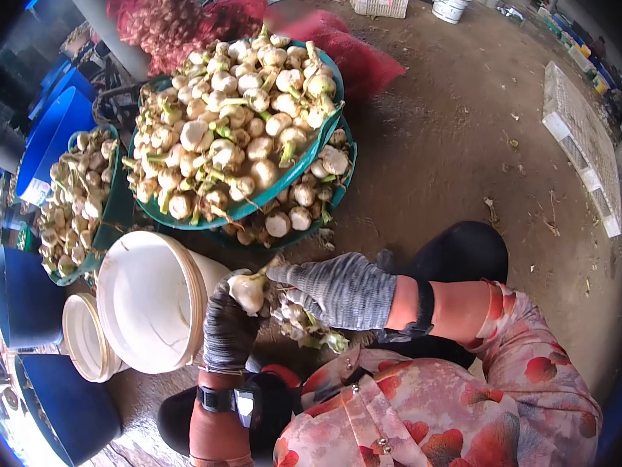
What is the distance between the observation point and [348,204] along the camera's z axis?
77.6 centimetres

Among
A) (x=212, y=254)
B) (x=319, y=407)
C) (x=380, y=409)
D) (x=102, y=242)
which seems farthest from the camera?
(x=212, y=254)

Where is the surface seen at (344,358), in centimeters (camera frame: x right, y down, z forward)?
(6.0, 22.1, 37.8)

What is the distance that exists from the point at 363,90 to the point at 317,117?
533mm

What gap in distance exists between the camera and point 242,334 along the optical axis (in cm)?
31.0

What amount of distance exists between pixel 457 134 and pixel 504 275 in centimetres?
77.3

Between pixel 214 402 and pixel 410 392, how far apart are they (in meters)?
0.249

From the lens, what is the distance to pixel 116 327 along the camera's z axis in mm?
412

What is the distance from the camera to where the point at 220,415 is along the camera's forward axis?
0.240 meters

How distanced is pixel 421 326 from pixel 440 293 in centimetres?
4.5

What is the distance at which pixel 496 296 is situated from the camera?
23.7cm

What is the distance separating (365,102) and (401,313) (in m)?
0.835

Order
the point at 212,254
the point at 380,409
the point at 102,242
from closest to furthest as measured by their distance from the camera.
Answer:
the point at 380,409
the point at 102,242
the point at 212,254

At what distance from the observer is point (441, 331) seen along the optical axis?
0.243 m

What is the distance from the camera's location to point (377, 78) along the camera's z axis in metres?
0.744

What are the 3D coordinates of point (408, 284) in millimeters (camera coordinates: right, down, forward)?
(114, 60, 261)

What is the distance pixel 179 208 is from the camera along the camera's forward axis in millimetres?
409

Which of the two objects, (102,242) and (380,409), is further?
(102,242)

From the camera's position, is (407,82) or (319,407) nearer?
(319,407)

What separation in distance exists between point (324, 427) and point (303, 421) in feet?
0.116

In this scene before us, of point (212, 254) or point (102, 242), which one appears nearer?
point (102, 242)

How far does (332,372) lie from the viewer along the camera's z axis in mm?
367

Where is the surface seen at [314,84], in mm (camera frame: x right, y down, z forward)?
(8, -283, 391)
